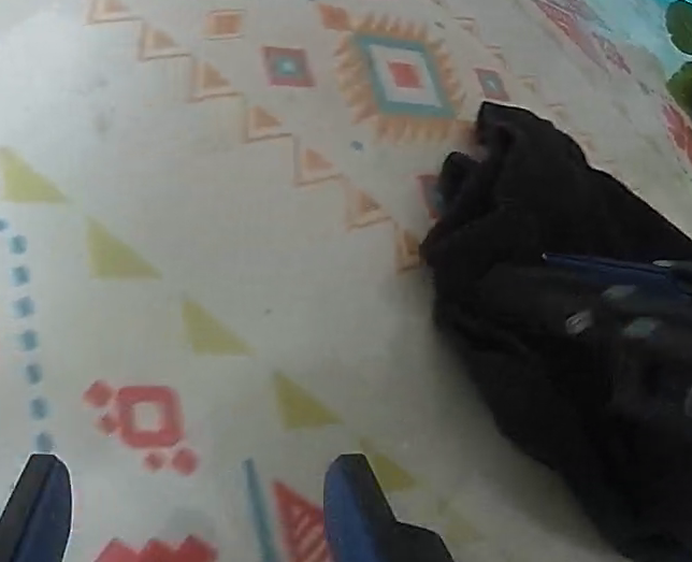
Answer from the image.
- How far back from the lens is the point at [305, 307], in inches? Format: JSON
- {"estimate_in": 7.3}
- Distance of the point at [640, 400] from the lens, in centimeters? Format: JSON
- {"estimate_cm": 12.5}
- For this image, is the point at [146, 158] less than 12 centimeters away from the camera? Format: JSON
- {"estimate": false}
